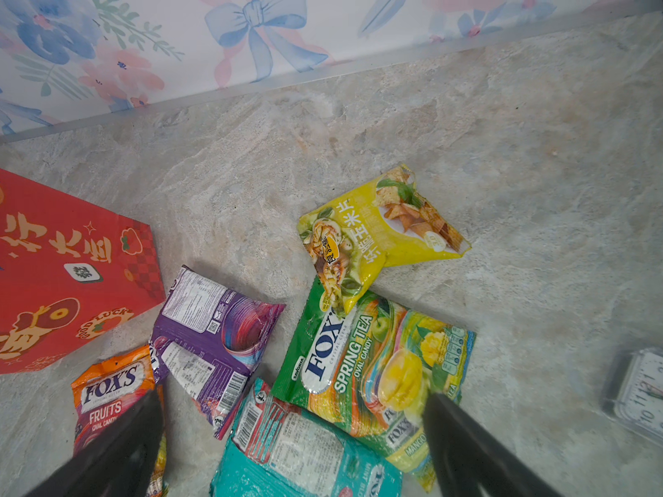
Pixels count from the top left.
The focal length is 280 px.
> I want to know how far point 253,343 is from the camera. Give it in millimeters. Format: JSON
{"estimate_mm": 287}
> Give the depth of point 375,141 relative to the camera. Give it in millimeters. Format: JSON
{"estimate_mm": 371}
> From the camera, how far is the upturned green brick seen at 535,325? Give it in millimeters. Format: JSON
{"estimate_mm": null}
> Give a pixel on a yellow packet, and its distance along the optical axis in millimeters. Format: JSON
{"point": [378, 232], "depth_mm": 285}
